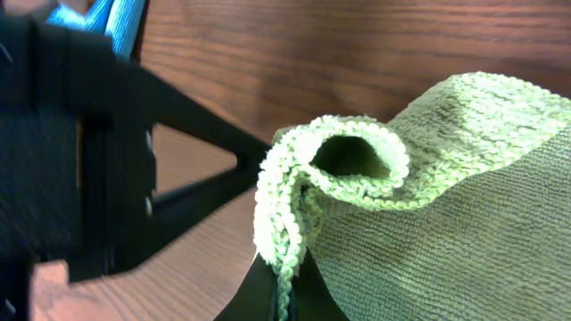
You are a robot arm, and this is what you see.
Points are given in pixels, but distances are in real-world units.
Point (x=186, y=158) and point (x=473, y=235): distance? -> roughly 20.0 cm
How much is the distance from point (x=287, y=25) to point (x=198, y=44)? -> roughly 8.8 cm
For point (x=111, y=304) and point (x=473, y=235), which is farther from the camera? -> point (x=111, y=304)
Find the depth of point (x=198, y=44). -> roughly 25.5 cm
From where this photo was taken, how far away is point (x=502, y=263)? -> roughly 12.6 cm
Answer this for the image: point (x=287, y=25) closer to the camera than point (x=393, y=104)? -> no
